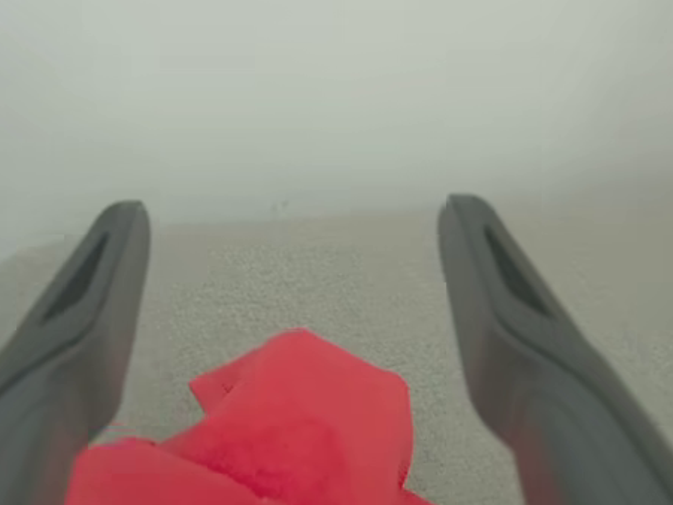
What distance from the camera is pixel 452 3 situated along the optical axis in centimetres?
69.3

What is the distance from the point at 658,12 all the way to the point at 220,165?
1.525 feet

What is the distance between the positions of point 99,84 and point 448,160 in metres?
0.38

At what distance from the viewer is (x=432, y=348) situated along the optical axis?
1.476ft

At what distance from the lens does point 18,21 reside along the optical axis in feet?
1.96

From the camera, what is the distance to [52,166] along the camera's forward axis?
70.0cm

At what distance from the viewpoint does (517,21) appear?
0.72 metres

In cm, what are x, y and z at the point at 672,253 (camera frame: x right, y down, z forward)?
(24.1, -0.1, 56.1)

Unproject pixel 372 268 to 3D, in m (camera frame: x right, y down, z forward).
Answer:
(0.021, 0.009, 0.469)

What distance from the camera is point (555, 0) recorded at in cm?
71.4

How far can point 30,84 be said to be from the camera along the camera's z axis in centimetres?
63.6

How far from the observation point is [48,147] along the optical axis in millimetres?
683

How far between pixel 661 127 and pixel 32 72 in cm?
67.4

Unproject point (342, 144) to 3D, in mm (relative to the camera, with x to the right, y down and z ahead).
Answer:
(5, -114, 769)

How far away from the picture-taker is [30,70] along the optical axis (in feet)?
2.06
